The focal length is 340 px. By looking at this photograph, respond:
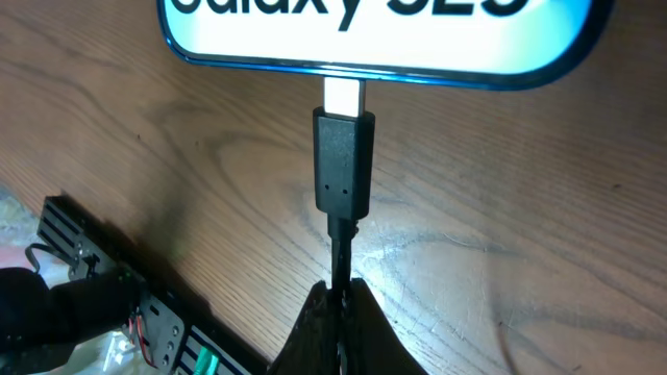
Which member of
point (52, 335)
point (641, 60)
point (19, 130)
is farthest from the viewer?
point (19, 130)

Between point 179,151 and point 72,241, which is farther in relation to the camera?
point 72,241

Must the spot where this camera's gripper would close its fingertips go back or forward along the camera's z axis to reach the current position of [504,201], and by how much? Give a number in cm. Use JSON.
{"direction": "forward", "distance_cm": 14.1}

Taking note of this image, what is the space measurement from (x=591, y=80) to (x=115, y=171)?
1.597ft

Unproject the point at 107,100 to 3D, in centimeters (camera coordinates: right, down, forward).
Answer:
(-28.2, -10.9, 42.5)

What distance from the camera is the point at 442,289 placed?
254 mm

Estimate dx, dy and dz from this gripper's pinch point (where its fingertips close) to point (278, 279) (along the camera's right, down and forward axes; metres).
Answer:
(-0.048, 0.053, 0.224)

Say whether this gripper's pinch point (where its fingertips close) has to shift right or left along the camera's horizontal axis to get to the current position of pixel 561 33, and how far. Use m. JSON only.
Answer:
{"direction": "right", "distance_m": 0.030}

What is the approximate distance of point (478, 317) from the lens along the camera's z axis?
244mm

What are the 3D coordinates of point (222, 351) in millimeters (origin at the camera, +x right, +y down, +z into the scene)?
(-105, 160, 326)

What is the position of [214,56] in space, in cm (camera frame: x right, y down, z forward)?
(-2.2, -2.5, 6.5)

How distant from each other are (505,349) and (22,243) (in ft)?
3.047

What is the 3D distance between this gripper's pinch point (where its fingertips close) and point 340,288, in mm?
13

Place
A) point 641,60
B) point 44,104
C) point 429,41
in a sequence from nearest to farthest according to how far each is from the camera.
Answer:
point 429,41
point 641,60
point 44,104

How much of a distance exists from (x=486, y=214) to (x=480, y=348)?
98mm

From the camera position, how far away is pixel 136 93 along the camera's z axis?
0.402 meters

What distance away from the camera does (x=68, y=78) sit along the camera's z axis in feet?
1.513

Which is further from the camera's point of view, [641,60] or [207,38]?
[641,60]

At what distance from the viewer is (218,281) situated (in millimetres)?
351

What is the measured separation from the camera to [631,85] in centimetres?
20.5

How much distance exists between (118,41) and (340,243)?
0.468 meters

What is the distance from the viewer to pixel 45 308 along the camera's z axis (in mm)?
285

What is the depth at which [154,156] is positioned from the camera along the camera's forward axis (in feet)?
1.278

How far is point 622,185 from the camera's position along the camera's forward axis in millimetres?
208

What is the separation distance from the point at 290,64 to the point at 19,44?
0.682 m

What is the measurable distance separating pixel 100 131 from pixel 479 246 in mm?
462
